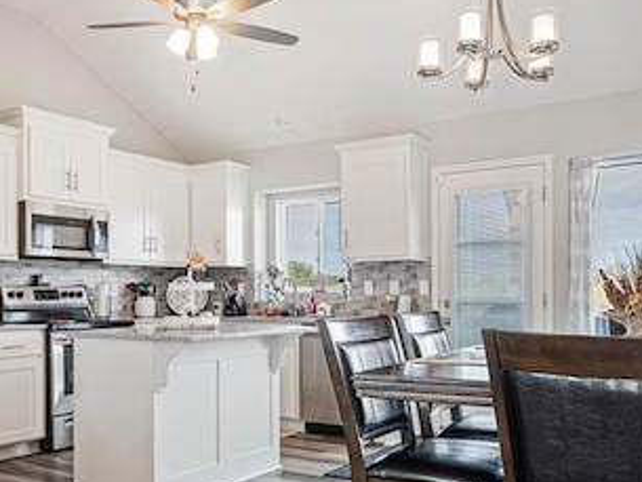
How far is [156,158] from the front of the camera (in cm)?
651

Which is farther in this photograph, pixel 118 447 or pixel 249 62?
pixel 249 62

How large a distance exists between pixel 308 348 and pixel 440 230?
1.40m

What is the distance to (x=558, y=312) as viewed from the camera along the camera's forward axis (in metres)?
4.90

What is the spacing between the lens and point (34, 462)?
15.0 ft

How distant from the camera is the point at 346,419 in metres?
2.09

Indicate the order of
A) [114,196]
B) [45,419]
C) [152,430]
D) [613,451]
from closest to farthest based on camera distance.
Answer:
[613,451]
[152,430]
[45,419]
[114,196]

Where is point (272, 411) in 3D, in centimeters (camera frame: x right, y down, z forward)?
(-30, 107, 427)

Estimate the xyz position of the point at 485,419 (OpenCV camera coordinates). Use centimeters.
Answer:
(67, 74, 282)

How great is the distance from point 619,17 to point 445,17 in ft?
3.44

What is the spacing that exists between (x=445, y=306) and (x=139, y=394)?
8.94ft

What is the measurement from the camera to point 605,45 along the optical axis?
4520 mm

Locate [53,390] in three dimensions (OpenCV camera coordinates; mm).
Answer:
(-1895, 1066, 4861)

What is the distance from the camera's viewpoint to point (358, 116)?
5.83 metres

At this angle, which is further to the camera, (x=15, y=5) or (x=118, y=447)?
(x=15, y=5)

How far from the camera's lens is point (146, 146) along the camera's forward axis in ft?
21.7

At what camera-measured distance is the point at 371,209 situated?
18.4ft

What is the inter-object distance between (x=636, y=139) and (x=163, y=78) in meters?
3.75

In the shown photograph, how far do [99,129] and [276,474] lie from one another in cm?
312

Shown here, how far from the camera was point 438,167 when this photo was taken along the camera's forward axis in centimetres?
556

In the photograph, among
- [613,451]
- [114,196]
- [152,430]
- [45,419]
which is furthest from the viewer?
[114,196]

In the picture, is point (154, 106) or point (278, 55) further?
point (154, 106)

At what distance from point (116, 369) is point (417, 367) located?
1.97 m
